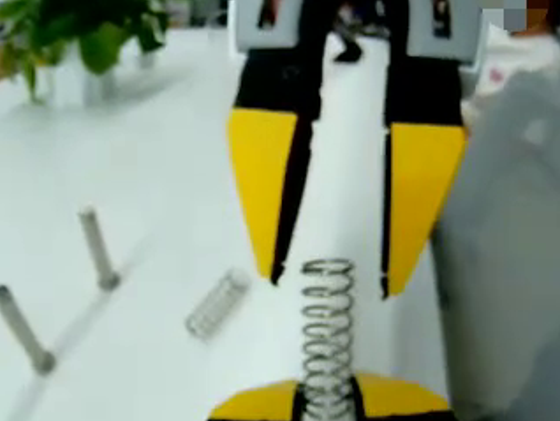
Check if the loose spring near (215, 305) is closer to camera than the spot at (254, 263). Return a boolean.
true
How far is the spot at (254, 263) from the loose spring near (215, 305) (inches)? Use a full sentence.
From the spot at (254, 263) to the loose spring near (215, 305) it is 2.0 in.
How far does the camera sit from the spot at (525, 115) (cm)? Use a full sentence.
From where the picture was taken, the spot at (525, 115) is about 24.9 cm away.
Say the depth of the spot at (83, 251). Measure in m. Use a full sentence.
The spot at (83, 251) is at a depth of 0.263 m.
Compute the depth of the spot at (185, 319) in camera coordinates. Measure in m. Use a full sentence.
The spot at (185, 319) sits 0.214 m from the camera.
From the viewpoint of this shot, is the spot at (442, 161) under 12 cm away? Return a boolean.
true
